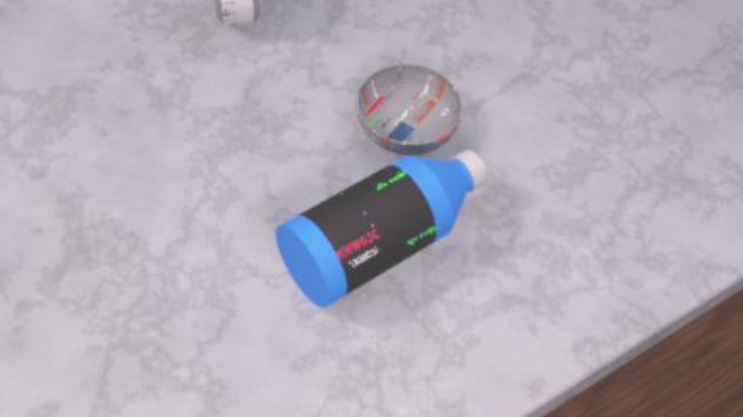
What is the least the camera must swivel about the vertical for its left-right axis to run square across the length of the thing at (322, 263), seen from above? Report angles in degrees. about 49°
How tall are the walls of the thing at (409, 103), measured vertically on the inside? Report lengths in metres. about 0.022 metres
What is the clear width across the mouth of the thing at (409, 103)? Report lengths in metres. about 0.082 metres
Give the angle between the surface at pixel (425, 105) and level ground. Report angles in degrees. about 1°
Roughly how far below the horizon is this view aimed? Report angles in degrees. about 54°
